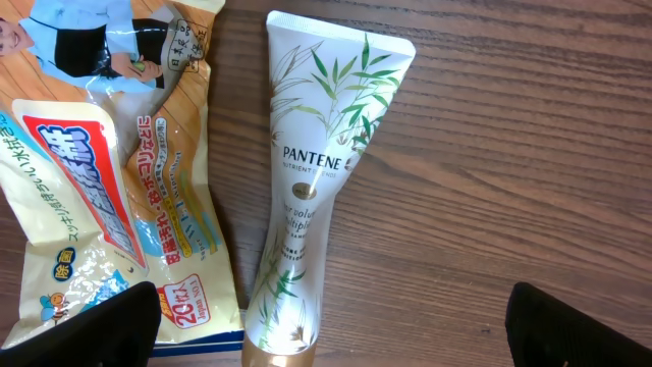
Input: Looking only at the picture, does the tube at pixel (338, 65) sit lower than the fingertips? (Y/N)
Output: N
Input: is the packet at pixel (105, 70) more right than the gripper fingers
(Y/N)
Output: N
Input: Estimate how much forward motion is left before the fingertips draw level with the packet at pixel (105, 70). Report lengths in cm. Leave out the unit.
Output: 7.5
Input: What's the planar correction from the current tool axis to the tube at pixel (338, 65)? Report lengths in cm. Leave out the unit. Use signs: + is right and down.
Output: 0.6, -5.3
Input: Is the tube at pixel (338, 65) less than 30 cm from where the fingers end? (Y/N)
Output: Y
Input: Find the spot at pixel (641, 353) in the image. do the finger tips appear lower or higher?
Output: higher
